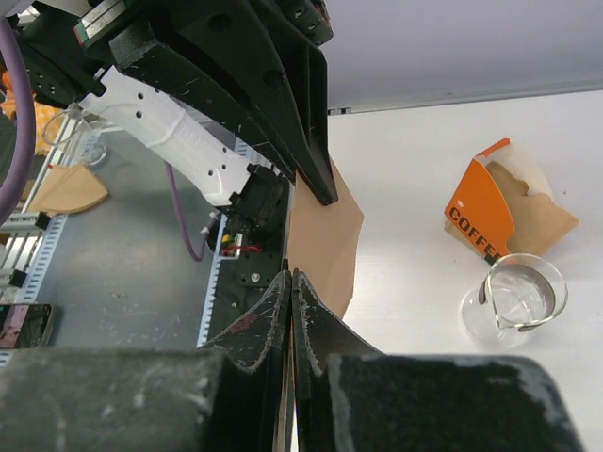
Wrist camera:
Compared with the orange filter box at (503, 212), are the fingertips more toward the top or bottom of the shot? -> bottom
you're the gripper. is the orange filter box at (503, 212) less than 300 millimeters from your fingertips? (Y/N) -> N
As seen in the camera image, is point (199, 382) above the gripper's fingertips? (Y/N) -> N
